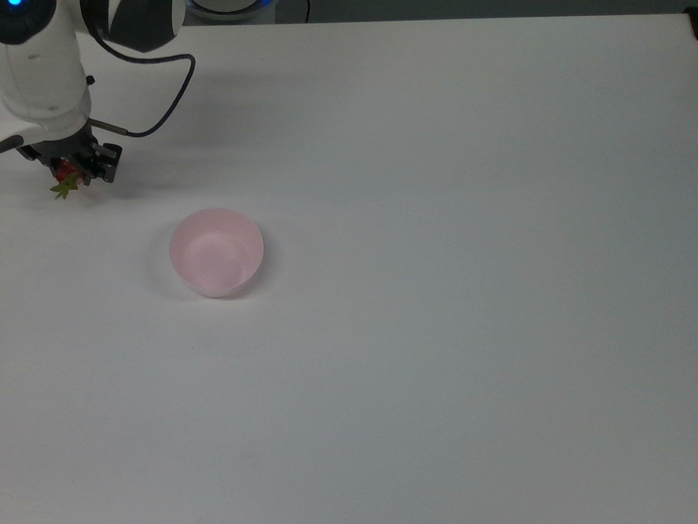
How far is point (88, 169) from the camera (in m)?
0.890
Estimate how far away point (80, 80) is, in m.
0.712
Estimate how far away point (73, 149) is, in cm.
80.4
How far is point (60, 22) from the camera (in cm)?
61.7
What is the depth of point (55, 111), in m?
0.708
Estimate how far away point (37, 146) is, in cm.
79.3
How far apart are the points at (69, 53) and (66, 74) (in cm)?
2.2
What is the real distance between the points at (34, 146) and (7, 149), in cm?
5.6
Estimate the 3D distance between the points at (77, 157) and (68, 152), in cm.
5.1
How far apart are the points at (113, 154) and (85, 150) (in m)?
0.033
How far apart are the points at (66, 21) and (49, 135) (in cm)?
15.0
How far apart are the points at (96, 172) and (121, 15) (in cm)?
25.4
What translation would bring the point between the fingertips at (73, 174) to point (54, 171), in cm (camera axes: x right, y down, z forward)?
-1.8, -0.1, -2.2
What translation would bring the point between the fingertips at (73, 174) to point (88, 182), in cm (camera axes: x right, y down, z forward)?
2.3, 1.2, -1.5
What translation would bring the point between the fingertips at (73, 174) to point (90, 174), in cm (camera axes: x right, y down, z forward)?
3.4, 0.6, -4.3
